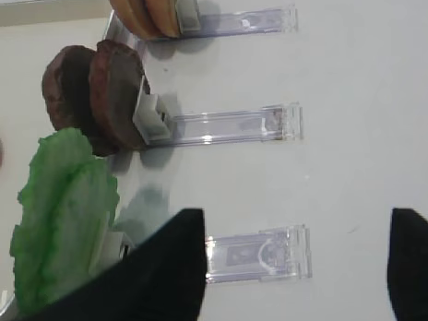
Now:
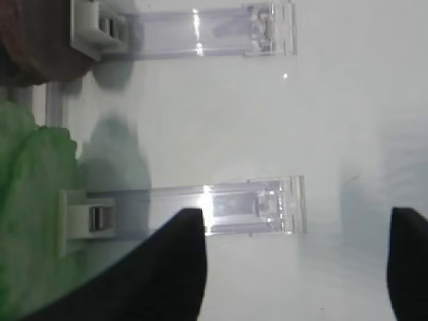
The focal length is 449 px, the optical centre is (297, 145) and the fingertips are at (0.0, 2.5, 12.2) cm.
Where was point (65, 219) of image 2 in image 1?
[102, 241]
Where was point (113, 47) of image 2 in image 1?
[161, 134]
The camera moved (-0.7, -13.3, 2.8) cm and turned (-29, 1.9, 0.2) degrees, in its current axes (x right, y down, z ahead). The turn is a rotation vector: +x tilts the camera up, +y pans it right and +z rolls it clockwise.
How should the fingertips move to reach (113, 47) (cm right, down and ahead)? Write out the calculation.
Same point in image 1: (161, 134)
Lens distortion: small
Corrected for the turn = (161, 134) rotated by (29, -1.9, -0.2) degrees = (121, -120)
Parallax in y = -120 - 47 = -167 px
Pixels from centre = -120 - 145 = -265 px
Depth = (focal length * move down - pixels from centre * move ahead) / parallax = (449 * (-13.3) - (-265) * 2.8) / (-167) = (-5971.7 - (-742)) / (-167) = -5229.7 / (-167) = 31.3 cm
Right of the camera = (x - centre x) * depth / focal length = (113 - 297) * 31.3 / 449 = -12.8 cm
Down from the camera = (y - centre y) * depth / focal length = (47 - 145) * 31.3 / 449 = -6.8 cm
Offset = (right, down, depth) - fingertips = (-12.8, -6.8, 31.3) - (0.0, 2.5, 12.2) = (-12.8, -9.3, 19.1) cm
Between the fingers? no
